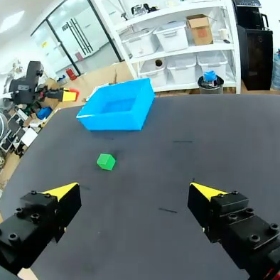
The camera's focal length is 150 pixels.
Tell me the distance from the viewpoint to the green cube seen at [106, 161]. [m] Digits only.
0.348
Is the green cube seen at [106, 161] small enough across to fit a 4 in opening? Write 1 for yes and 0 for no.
1
